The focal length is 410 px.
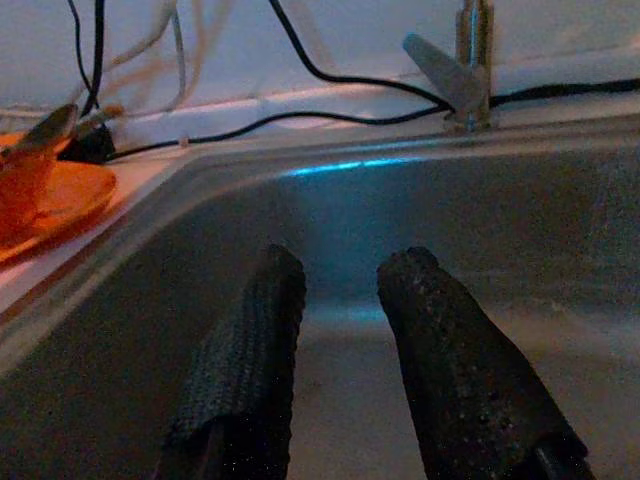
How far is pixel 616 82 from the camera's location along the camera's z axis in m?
0.32

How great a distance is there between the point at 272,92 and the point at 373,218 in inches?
6.73

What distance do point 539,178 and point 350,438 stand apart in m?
0.24

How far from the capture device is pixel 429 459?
0.06 metres

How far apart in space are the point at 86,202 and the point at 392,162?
24.5cm

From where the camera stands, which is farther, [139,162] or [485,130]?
[139,162]

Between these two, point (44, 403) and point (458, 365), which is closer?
point (458, 365)

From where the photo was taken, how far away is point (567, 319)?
0.34 m

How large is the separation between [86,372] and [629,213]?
0.37m

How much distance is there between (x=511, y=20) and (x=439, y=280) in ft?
1.10

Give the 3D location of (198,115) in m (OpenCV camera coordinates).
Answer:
(-0.130, -0.129, 0.425)

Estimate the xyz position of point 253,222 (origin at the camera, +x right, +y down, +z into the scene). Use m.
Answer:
(-0.056, -0.011, 0.336)

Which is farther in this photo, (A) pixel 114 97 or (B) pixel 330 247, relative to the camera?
(A) pixel 114 97

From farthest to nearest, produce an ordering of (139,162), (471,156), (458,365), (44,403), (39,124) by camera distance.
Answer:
(139,162), (471,156), (39,124), (44,403), (458,365)

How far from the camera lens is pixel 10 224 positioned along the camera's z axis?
298 millimetres

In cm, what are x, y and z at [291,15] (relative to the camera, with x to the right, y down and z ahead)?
(-2.5, -19.4, 34.8)

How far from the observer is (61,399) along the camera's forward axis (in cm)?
20.6

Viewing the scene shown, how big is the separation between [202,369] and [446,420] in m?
0.04

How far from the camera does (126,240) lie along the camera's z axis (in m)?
0.28

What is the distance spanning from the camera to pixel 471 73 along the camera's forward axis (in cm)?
28.2

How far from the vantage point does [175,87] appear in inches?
16.32

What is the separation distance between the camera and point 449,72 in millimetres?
283

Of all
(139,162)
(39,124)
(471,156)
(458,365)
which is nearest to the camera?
(458,365)
